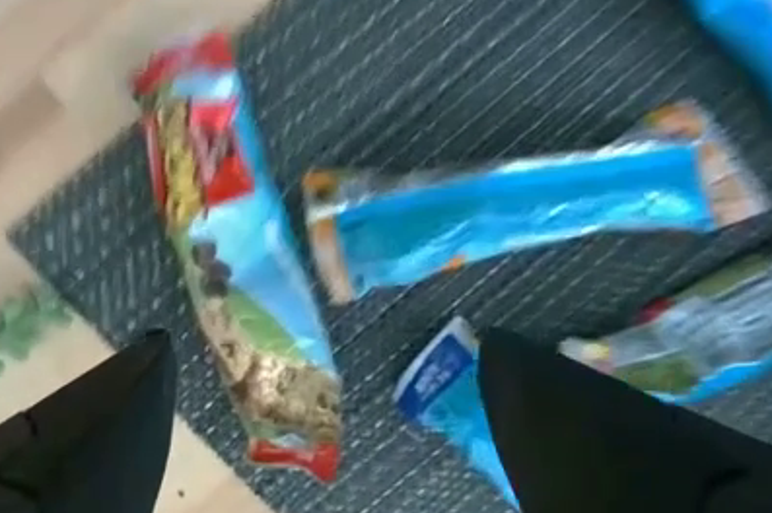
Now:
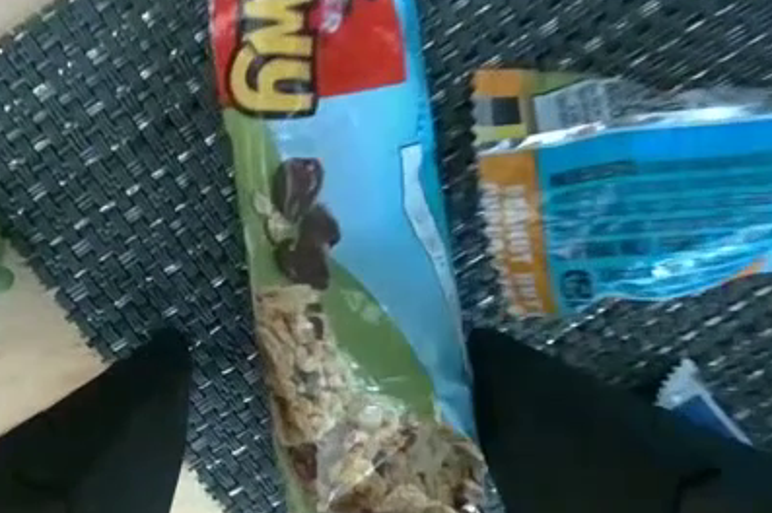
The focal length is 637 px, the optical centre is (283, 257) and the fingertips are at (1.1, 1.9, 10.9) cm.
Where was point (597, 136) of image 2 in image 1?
[362, 205]
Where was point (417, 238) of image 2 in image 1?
[278, 268]
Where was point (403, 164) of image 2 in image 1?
[265, 232]
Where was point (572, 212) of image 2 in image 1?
[354, 245]
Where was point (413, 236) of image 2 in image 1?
[275, 267]
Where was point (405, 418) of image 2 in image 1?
[287, 362]
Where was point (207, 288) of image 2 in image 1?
[176, 312]
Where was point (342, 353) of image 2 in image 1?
[243, 331]
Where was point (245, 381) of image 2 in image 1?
[205, 363]
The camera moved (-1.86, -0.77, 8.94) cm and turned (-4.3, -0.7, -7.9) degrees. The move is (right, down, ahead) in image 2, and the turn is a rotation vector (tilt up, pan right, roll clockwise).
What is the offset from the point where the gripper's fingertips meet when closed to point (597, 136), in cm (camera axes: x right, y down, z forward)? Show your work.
Same point in image 1: (362, 205)
Lens distortion: small
Corrected for the turn = (362, 205) rotated by (4.3, 0.7, 7.9) degrees = (380, 169)
Disparity in x = 380 - 597 = -217 px
Pixels from centre = 380 - 283 = 97 px
Depth = (focal length * move right - pixels from centre * move ahead) / disparity = (637 * (-1.86) - 97 * 8.94) / (-217) = (-1184.82 - 867.18) / (-217) = -2052 / (-217) = 9.5 cm
Right of the camera = (x - centre x) * depth / focal length = (597 - 283) * 9.5 / 637 = 4.7 cm
Down from the camera = (y - centre y) * depth / focal length = (136 - 257) * 9.5 / 637 = -1.8 cm
From the fingertips = (right, down, depth) - fingertips = (4.7, -1.8, 9.5) - (1.1, 1.9, 10.9) = (3.6, -3.7, -1.4) cm
Between the fingers? no
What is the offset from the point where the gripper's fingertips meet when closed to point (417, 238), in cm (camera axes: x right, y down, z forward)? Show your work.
Same point in image 1: (278, 268)
Lens distortion: small
Corrected for the turn = (278, 268) rotated by (4.3, 0.7, 7.9) degrees = (288, 220)
Disparity in x = 288 - 417 = -129 px
Pixels from centre = 288 - 283 = 5 px
Depth = (focal length * move right - pixels from centre * move ahead) / disparity = (637 * (-1.86) - 5 * 8.94) / (-129) = (-1184.82 - 44.7) / (-129) = -1229.52 / (-129) = 9.5 cm
Right of the camera = (x - centre x) * depth / focal length = (417 - 283) * 9.5 / 637 = 2.0 cm
Down from the camera = (y - centre y) * depth / focal length = (238 - 257) * 9.5 / 637 = -0.3 cm
From the fingertips = (right, down, depth) - fingertips = (2.0, -0.3, 9.5) - (1.1, 1.9, 10.9) = (0.9, -2.2, -1.4) cm
Between the fingers? no
